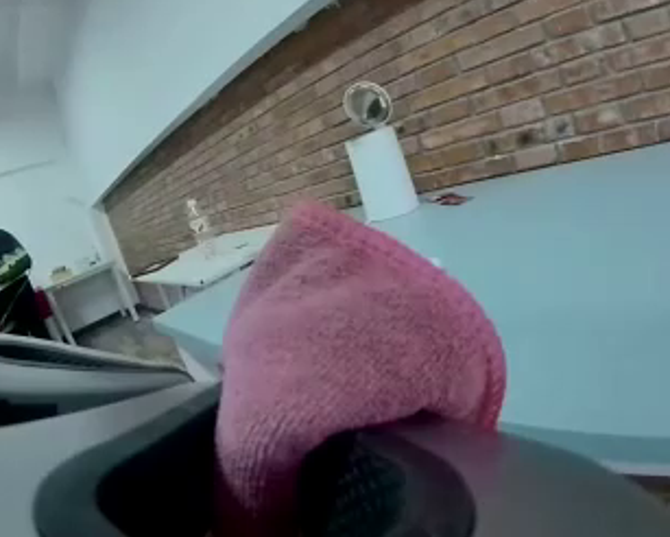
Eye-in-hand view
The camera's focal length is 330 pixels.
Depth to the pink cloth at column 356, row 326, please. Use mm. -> 83
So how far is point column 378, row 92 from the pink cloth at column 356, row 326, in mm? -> 850
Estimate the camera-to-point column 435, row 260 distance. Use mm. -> 474
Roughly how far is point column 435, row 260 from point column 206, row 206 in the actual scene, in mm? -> 1633
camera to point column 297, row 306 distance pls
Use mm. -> 92
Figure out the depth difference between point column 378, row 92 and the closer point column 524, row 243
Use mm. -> 361
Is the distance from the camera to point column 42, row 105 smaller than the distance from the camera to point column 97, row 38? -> No
